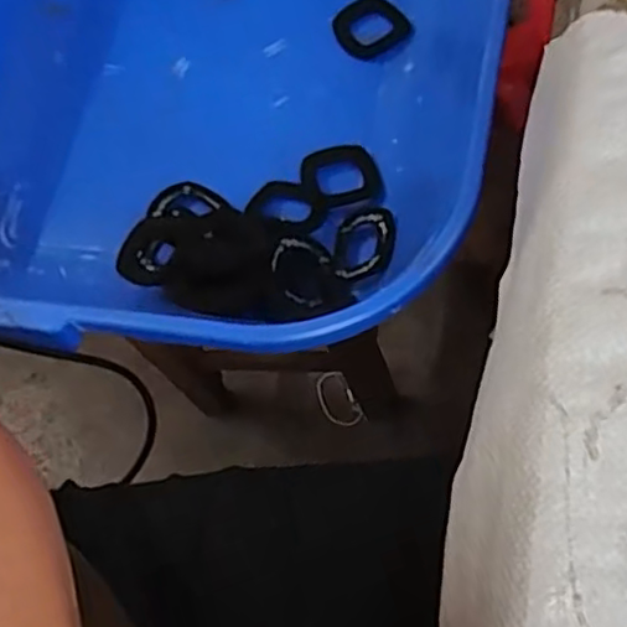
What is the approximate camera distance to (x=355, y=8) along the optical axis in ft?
2.385

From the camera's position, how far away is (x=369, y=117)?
0.688 metres

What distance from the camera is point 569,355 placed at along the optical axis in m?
0.299

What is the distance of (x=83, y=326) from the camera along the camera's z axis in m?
0.452

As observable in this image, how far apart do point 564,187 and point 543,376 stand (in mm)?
90

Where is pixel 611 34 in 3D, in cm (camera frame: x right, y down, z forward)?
(14.5, -13.5, 36.3)

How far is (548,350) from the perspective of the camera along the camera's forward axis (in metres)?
0.305

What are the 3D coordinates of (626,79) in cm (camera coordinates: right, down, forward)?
(14.8, -11.0, 35.1)

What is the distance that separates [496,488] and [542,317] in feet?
0.245

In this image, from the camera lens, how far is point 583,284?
0.312 metres

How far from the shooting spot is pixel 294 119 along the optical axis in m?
0.712

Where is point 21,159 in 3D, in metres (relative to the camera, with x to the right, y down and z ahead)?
(-0.250, -0.133, 0.734)

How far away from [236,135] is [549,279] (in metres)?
0.467

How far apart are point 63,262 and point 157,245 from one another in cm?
9.5

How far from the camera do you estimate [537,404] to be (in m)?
0.298

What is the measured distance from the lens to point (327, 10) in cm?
74.5
